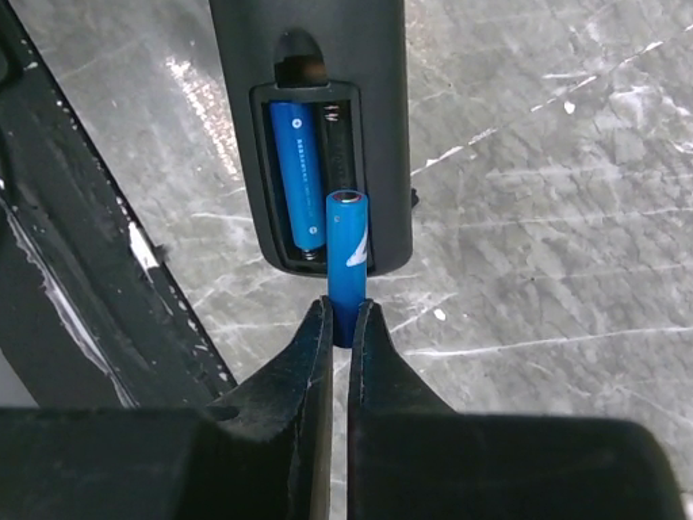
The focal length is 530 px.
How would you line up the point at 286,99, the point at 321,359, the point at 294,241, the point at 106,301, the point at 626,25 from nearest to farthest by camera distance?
the point at 321,359 → the point at 286,99 → the point at 294,241 → the point at 626,25 → the point at 106,301

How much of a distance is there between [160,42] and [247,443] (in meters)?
0.309

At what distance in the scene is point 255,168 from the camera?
0.139 m

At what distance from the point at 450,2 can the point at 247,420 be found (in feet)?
0.928

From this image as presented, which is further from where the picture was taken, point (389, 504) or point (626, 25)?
point (626, 25)

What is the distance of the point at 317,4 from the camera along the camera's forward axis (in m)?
0.114

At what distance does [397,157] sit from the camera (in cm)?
13.6

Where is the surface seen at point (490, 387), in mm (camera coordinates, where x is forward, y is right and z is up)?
(334, 91, -81)

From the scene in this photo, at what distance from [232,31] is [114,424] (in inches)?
4.26

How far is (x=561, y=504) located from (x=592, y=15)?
322mm

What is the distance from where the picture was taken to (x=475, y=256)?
318 mm

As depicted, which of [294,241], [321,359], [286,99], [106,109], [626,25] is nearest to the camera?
[321,359]

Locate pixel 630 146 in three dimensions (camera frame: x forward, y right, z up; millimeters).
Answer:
(300, 165, 66)

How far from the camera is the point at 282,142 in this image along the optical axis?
13.3cm

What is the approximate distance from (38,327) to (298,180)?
0.903 feet

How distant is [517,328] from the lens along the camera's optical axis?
1.068ft

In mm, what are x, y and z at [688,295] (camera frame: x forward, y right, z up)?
(316, 209, -22)

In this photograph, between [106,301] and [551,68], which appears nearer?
[551,68]

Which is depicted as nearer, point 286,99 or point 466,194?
point 286,99

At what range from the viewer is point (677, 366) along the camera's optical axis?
325 mm

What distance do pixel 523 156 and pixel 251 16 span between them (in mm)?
224

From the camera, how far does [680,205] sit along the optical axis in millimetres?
305

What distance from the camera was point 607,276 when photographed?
0.316 meters
